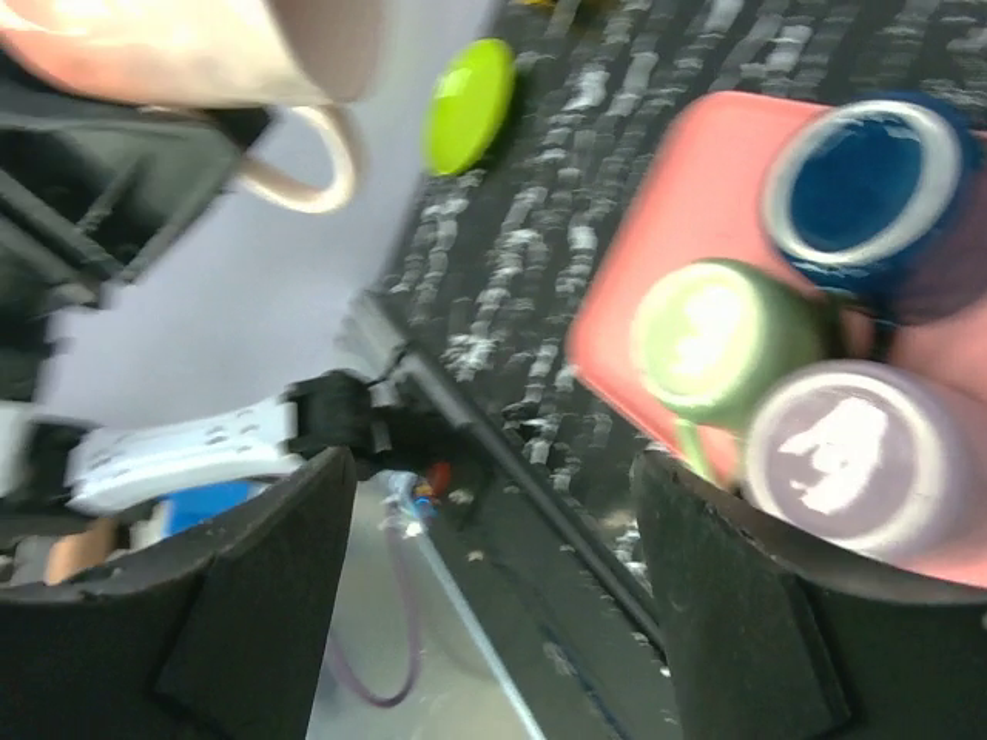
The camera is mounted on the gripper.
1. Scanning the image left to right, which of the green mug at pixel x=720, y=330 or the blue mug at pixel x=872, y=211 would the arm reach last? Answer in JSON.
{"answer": "the blue mug"}
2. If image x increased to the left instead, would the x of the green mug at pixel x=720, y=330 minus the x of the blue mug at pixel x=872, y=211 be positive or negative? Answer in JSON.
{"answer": "positive"}
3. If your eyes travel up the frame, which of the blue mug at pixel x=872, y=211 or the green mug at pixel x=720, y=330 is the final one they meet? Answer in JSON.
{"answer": "the blue mug"}
